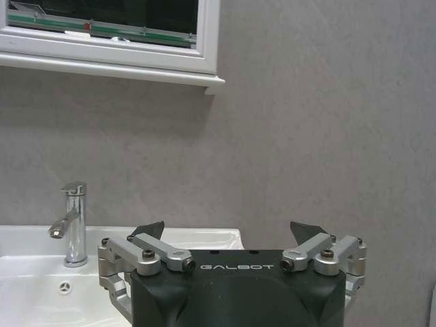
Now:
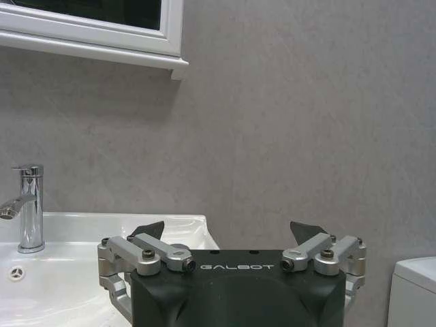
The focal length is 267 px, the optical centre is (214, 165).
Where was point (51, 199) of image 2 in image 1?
[93, 215]
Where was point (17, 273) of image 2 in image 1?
[65, 287]
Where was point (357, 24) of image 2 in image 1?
[396, 29]
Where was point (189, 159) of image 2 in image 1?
[223, 173]
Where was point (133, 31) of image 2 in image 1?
[171, 52]
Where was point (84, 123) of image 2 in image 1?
[122, 140]
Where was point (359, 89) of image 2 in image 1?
[397, 97]
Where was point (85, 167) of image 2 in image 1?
[123, 182]
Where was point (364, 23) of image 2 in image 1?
[403, 27]
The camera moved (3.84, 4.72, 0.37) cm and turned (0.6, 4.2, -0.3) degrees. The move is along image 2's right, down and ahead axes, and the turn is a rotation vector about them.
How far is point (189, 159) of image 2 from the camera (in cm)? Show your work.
Same point in image 1: (223, 173)
Lens distortion: small
Without the rotation = (223, 173) rotated by (-0.6, -4.2, 0.3) degrees = (203, 176)
Disparity in y = 176 − 159 = 17 px
Pixels from centre = 176 − 165 = 11 px
Depth = (focal length × move down − pixels from centre × move ahead) ÷ disparity = (267 × 4.72 − 11 × 0.37) ÷ 17 = (1260.24 − 4.07) ÷ 17 = 1256.17 ÷ 17 = 73.9 cm
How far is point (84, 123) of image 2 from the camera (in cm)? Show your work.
Same point in image 1: (122, 140)
Lens distortion: small
Without the rotation = (122, 140) rotated by (-0.6, -4.2, 0.3) degrees = (100, 142)
Disparity in y = 142 − 123 = 19 px
Pixels from centre = 142 − 165 = -23 px
Depth = (focal length × move down − pixels from centre × move ahead) ÷ disparity = (267 × 4.72 − (-23) × 0.37) ÷ 19 = (1260.24 − (-8.51)) ÷ 19 = 1268.75 ÷ 19 = 66.8 cm
